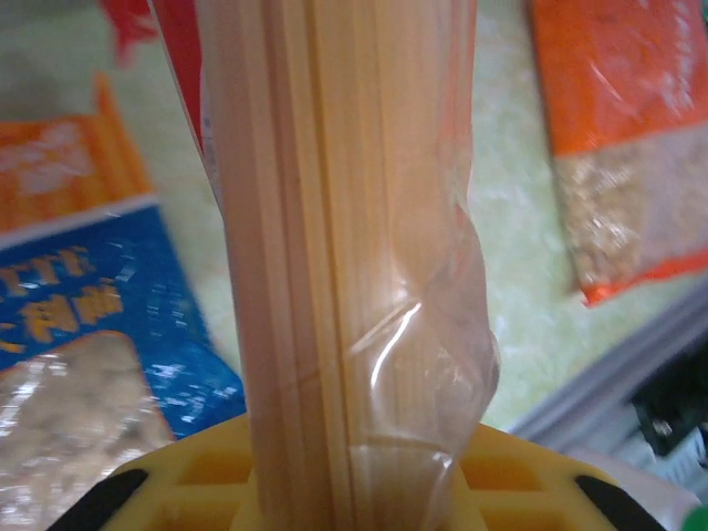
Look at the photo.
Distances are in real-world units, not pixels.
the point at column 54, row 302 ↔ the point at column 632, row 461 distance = 18.3 inches
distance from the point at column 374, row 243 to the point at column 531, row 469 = 1.7 inches
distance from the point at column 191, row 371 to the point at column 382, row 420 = 7.1 inches
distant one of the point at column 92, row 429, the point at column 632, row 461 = The point at column 632, row 461
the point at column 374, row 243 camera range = 2.5 inches
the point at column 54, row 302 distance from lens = 6.7 inches
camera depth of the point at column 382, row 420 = 2.5 inches
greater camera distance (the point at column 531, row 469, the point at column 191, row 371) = The point at column 191, row 371
